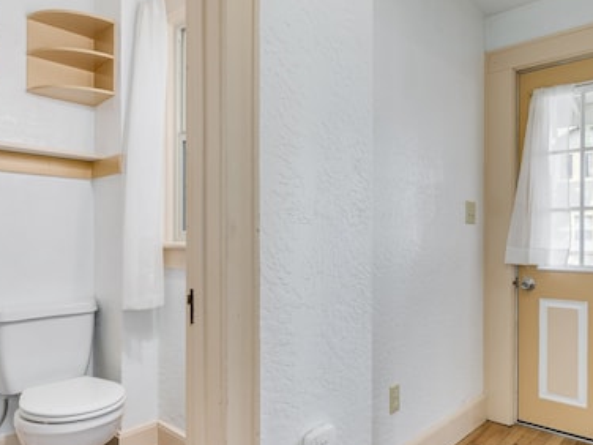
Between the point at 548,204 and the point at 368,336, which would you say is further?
the point at 548,204

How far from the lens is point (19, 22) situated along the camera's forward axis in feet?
6.99

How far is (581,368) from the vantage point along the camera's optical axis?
7.52 feet

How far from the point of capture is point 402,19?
6.56ft

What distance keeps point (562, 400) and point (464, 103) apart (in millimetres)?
1626

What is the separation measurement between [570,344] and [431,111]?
1.40m

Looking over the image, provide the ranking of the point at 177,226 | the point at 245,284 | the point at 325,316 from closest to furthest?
the point at 245,284 → the point at 325,316 → the point at 177,226

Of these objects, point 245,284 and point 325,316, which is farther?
point 325,316

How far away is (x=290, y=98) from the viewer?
1262 millimetres

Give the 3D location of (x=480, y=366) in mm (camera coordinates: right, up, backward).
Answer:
(1025, -801, -2526)

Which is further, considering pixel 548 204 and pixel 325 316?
pixel 548 204

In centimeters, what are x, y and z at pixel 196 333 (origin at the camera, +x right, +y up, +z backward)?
(-25, -28, -115)

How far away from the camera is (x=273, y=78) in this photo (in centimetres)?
122

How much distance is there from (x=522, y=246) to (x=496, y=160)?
498 mm

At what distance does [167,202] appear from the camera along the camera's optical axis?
2268 mm

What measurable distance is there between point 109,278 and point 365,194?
4.47ft

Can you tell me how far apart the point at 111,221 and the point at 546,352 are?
91.9 inches

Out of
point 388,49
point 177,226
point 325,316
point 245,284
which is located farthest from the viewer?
point 177,226

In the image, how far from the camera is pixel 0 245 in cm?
206

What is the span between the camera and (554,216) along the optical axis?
2.33 metres

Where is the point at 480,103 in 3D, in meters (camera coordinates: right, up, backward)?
(1.03, 0.67, -2.54)

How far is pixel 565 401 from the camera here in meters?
2.34

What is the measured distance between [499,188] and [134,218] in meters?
1.91
